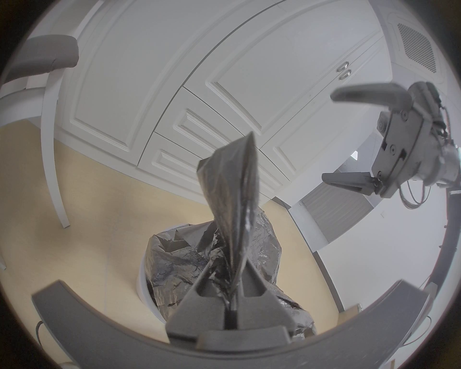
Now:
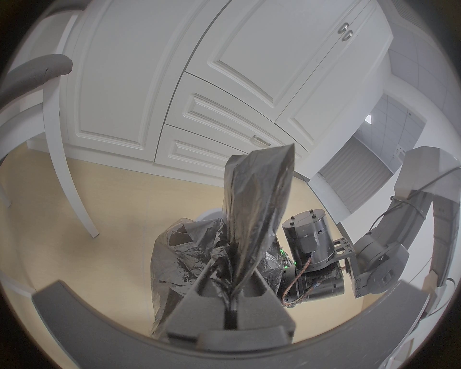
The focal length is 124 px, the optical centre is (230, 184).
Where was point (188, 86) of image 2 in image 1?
[183, 101]
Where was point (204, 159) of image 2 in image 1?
[186, 173]
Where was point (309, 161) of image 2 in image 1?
[290, 189]
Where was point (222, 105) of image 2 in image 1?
[211, 125]
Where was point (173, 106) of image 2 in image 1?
[165, 117]
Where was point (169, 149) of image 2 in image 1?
[154, 157]
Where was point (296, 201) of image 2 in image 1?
[276, 226]
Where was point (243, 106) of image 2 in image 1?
[231, 129]
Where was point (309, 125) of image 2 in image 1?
[293, 155]
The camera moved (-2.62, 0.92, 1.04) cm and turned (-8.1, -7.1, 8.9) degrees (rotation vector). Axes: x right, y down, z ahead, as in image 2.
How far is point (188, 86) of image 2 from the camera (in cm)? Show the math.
In image 1: (183, 101)
Lens distortion: too large to triangulate
Estimated depth ≈ 30.7 cm
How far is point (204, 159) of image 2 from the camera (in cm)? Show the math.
In image 1: (186, 173)
Lens distortion: small
With the camera's turn undone = (186, 173) rotated by (8.1, 7.1, -8.9) degrees = (199, 161)
Shift in x = 199 - 204 = -5 px, too small to triangulate
Estimated depth ≈ 54.0 cm
